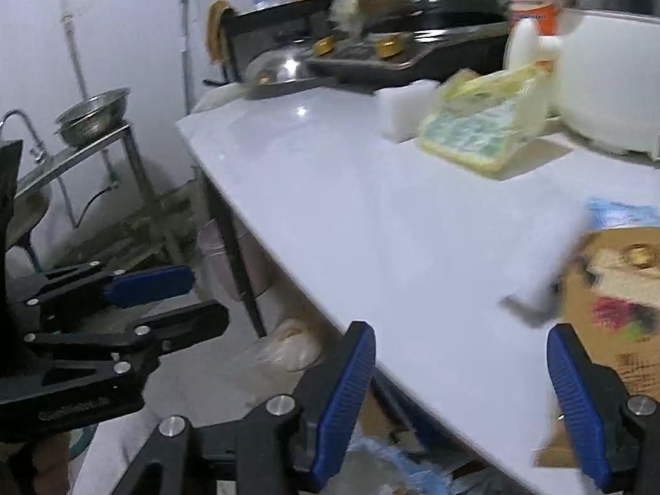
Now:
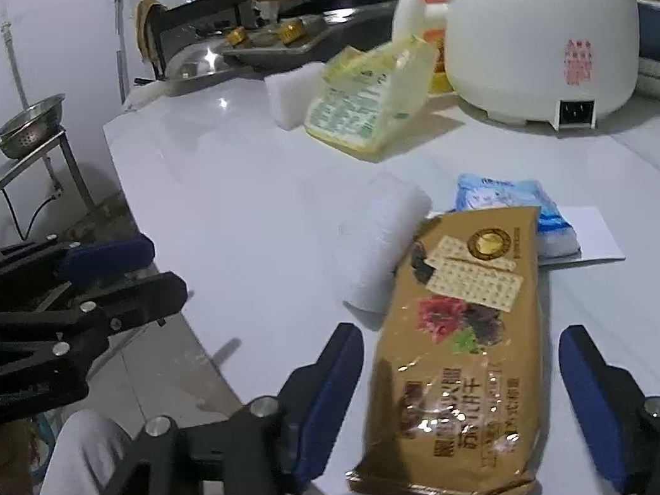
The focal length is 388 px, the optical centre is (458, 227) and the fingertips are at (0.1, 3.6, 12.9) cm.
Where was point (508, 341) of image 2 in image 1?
out of view
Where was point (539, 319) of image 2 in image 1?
out of view
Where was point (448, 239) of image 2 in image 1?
[604, 252]
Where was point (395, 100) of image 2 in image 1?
[517, 124]
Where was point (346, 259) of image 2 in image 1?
[514, 266]
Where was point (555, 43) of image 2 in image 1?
[658, 83]
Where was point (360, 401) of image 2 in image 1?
[533, 388]
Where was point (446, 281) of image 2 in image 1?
[609, 285]
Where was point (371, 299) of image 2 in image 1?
[541, 300]
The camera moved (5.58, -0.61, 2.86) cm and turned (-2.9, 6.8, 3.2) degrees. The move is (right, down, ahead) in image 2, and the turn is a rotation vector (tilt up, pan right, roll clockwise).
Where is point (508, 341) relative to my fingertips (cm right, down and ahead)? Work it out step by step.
In image 1: out of view, so can't triangulate
Depth by eye ≈ 12.7 cm
Right of the camera ≈ 1.7 cm
Down from the camera ≈ 3.9 cm
Offset = (right, down, depth) - fingertips = (1.7, 3.9, 12.7) - (0.1, 3.6, 12.9) = (1.6, 0.3, -0.2) cm
Between the fingers? yes
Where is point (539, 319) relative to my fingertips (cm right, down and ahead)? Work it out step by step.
In image 1: out of view, so can't triangulate
Depth by eye ≈ 13.7 cm
Right of the camera ≈ 2.9 cm
Down from the camera ≈ 3.4 cm
Offset = (right, down, depth) - fingertips = (2.9, 3.4, 13.7) - (0.1, 3.6, 12.9) = (2.8, -0.2, 0.8) cm
Between the fingers? maybe
